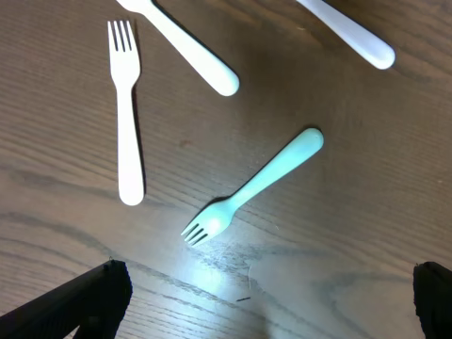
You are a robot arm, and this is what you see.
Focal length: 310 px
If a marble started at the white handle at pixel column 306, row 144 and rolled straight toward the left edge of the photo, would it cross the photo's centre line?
yes
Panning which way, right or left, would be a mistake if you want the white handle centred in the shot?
left
